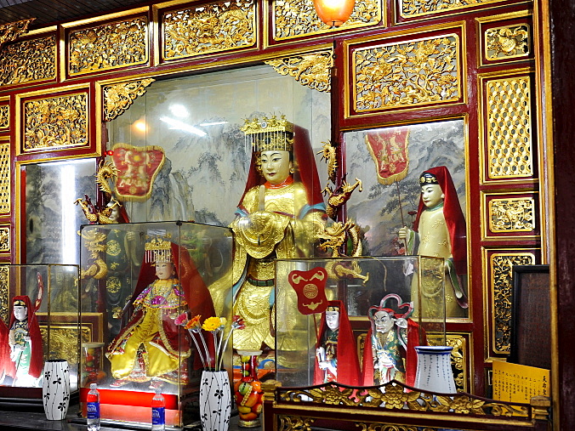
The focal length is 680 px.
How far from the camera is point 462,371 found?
14.4 ft

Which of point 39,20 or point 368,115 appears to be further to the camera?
point 39,20

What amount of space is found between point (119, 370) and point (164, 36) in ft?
9.19

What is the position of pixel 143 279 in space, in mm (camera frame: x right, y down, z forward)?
(-800, 354, 3719)

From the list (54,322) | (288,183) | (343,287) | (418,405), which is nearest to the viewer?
(418,405)

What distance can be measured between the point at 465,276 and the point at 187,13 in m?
2.87

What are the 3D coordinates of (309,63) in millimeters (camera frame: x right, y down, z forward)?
(151, -1082, 4902)

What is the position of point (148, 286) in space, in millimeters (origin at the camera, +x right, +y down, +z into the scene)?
(-769, 390, 3708)

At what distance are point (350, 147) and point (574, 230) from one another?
97.6 inches

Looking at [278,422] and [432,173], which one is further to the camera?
[432,173]

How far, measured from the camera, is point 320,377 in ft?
10.8

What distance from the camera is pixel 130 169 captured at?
5.44 m

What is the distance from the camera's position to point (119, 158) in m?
5.48

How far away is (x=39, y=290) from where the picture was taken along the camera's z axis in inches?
167

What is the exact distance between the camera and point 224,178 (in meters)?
5.17

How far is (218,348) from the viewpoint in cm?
372

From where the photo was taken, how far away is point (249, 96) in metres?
5.12

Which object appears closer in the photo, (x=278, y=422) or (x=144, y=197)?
(x=278, y=422)

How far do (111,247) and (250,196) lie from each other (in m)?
1.48

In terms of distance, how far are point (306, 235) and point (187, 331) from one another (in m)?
1.52

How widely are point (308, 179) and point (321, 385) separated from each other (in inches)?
88.4

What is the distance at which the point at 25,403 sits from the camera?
4.06 m

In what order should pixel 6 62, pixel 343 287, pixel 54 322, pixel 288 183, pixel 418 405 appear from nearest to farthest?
pixel 418 405, pixel 343 287, pixel 54 322, pixel 288 183, pixel 6 62
